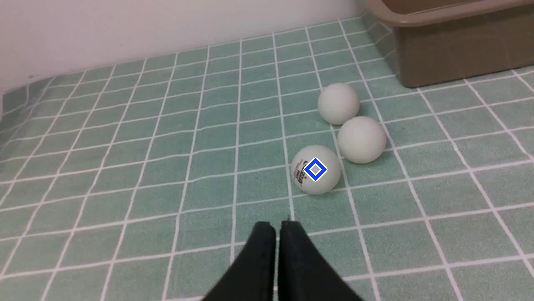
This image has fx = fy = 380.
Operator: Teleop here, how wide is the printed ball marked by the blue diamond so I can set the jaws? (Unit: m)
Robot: ~0.040 metres
